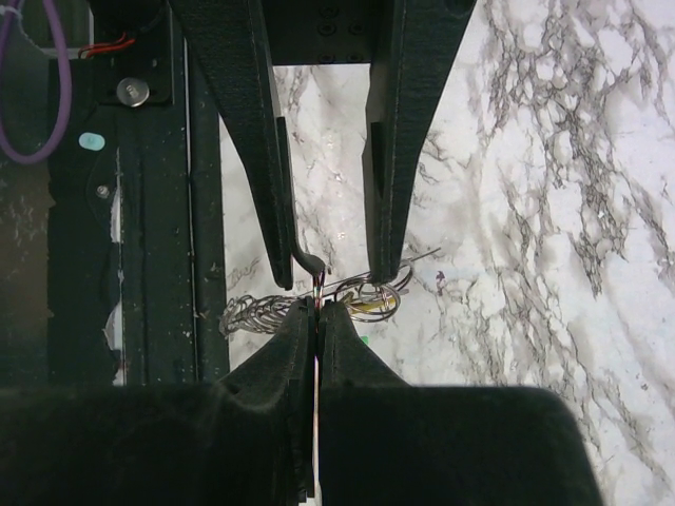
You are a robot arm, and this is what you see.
Please tell me the depth of point [101, 189] as seen from the camera. In centimeters, please. About 38.2 cm
How far away from the viewer does point [582, 154] sit? In centimeters, please. About 45.3 cm
I want to know how far point [101, 189] is from point [90, 272]. In centimeters, please. About 7.8 cm
what is distance between point [582, 154] and point [323, 144]
In centimeters, please. About 28.8 cm
what is distance of point [564, 355] to the camera
In centimeters, please. About 41.8 cm
Please determine how far apart point [564, 355] and point [49, 166] are. In centimeters, please. About 53.5 cm
Point [90, 272] — depth? In centimeters, please. About 37.4 cm
